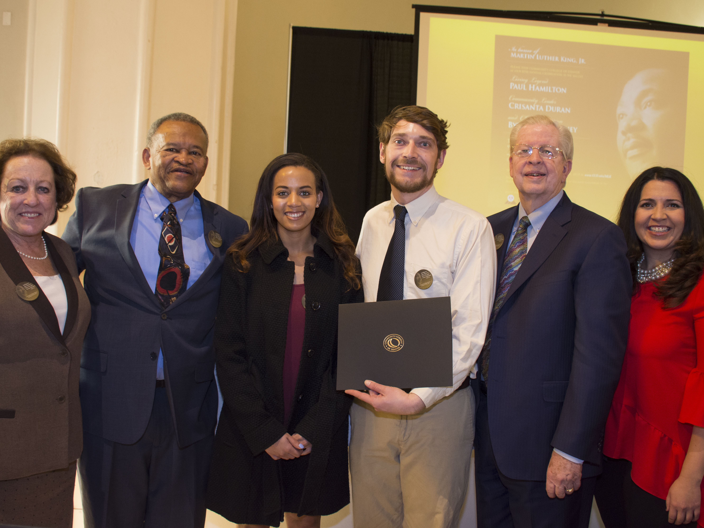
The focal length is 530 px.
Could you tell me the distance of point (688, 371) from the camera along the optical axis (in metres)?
2.00

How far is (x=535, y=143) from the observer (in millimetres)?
2211

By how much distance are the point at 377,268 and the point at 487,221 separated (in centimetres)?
49

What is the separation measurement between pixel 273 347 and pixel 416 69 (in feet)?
10.9

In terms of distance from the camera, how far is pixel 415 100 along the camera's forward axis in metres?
4.58

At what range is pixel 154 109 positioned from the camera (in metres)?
3.79

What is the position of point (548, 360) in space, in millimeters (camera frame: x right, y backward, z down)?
(728, -1968, 358)

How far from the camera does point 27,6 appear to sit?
3.71 meters

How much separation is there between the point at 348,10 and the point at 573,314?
4.89 meters

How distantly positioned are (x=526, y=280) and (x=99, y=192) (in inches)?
72.5

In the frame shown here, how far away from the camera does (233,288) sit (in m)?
2.10

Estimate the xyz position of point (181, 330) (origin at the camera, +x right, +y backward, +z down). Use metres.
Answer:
(-0.69, -2.12, 0.27)

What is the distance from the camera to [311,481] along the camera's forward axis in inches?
78.7

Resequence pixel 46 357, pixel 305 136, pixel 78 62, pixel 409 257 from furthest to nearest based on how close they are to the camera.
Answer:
pixel 305 136 > pixel 78 62 > pixel 409 257 > pixel 46 357

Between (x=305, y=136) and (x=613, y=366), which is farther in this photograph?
(x=305, y=136)

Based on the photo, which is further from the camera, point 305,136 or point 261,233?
point 305,136

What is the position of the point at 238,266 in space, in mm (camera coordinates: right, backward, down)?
(-456, -2110, 11)

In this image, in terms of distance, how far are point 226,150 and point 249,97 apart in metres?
1.35

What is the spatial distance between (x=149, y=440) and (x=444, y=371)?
3.98ft

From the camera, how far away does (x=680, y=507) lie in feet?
6.29

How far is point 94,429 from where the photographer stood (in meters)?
2.09

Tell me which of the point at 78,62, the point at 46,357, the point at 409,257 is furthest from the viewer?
the point at 78,62

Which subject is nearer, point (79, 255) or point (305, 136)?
point (79, 255)
